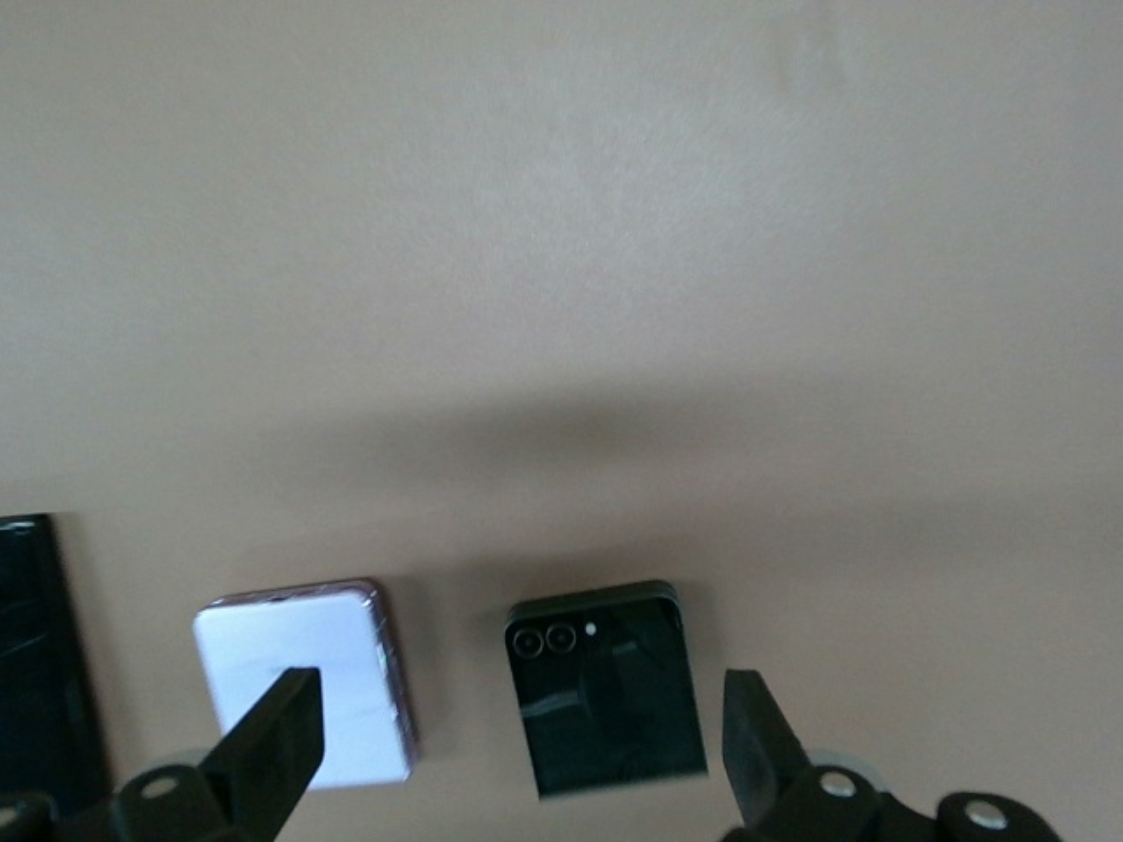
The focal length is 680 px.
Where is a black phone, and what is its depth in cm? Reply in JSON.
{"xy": [53, 746], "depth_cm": 28.5}
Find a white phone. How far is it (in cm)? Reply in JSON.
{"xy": [329, 627], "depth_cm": 26.7}
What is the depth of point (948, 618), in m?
0.275
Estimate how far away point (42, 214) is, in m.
0.256
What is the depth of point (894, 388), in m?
0.259
